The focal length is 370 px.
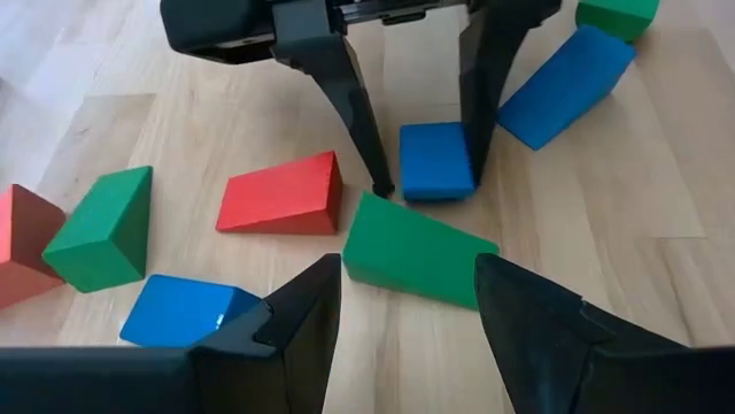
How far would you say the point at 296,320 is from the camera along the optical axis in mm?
68

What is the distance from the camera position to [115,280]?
167 millimetres

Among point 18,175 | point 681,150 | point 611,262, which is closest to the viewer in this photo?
point 611,262

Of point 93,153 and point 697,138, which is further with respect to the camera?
point 93,153

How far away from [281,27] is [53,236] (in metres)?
0.145

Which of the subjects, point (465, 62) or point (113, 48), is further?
point (113, 48)

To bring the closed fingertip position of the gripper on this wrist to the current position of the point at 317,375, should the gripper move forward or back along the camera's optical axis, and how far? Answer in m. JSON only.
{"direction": "back", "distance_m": 0.027}

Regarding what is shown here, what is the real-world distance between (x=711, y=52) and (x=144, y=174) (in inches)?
12.33

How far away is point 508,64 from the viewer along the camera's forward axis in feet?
0.502

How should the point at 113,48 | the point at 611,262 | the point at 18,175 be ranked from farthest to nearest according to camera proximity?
the point at 113,48 > the point at 18,175 > the point at 611,262

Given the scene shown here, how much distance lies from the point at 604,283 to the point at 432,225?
0.243 ft

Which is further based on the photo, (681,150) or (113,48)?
(113,48)

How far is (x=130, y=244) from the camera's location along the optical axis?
16.6cm

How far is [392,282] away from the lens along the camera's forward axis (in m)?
0.146

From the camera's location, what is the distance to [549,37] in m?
0.221

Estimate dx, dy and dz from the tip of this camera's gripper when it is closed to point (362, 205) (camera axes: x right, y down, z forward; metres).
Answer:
(-0.013, -0.021, 0.040)

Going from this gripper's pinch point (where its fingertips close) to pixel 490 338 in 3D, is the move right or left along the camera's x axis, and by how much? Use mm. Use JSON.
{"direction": "right", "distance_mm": 20}

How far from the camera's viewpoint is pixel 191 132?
208 mm

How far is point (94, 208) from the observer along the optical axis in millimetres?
166

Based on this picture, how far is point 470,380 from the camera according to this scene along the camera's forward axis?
0.454 feet

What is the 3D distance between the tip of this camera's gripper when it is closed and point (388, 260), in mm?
36

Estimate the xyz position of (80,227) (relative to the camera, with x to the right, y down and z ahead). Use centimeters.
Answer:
(-12.5, 0.7, 15.9)

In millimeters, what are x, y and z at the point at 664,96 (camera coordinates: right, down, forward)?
(155, -61, 194)

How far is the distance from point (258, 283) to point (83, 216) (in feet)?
0.275

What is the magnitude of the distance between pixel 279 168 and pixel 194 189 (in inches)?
2.01

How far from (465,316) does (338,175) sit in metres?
0.082

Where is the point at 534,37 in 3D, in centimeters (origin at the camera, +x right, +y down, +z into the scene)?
(9.9, -10.5, 22.3)
